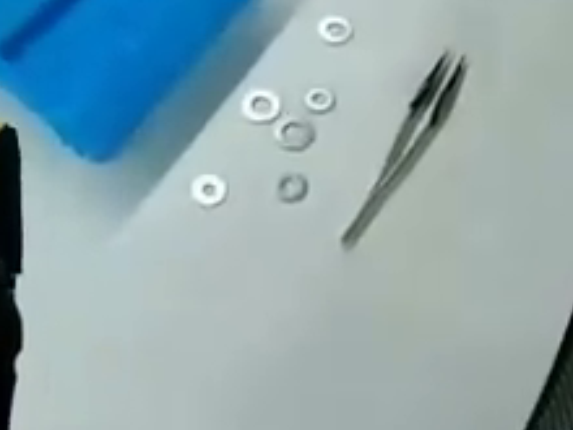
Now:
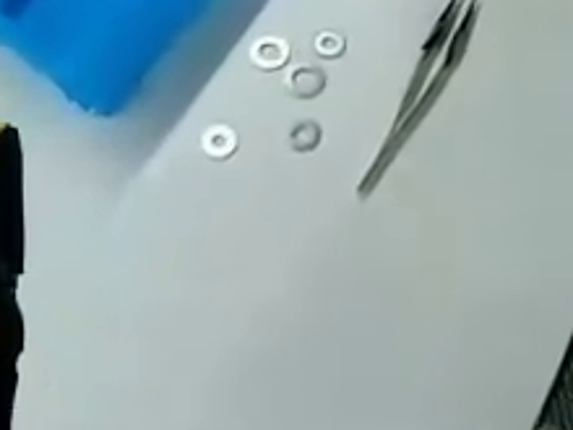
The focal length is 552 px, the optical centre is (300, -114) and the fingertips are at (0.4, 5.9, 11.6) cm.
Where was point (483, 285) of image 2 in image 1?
[460, 331]
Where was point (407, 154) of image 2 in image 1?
[392, 207]
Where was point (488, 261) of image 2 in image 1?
[466, 310]
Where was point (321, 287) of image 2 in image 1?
[305, 330]
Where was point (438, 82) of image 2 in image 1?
[424, 138]
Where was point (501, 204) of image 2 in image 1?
[481, 256]
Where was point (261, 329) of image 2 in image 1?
[246, 366]
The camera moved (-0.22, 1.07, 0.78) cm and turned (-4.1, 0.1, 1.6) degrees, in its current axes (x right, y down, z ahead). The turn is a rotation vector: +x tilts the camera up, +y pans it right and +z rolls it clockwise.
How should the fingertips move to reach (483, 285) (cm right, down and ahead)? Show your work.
In image 1: (460, 331)
Lens distortion: too large to triangulate
Depth ≈ 16.7 cm
Right of the camera ≈ 7.2 cm
Down from the camera ≈ 15.7 cm
Offset = (right, down, depth) − fingertips = (7.2, 15.7, 16.7) − (0.4, 5.9, 11.6) = (6.8, 9.8, 5.1) cm
If I closed now, would that point be between the fingertips? no
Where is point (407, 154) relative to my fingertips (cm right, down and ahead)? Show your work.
In image 1: (392, 207)
Lens distortion: too large to triangulate
Depth ≈ 21.8 cm
Right of the camera ≈ 4.7 cm
Down from the camera ≈ 11.7 cm
Offset = (right, down, depth) − fingertips = (4.7, 11.7, 21.8) − (0.4, 5.9, 11.6) = (4.3, 5.8, 10.2) cm
If I closed now, would that point be between the fingertips? no
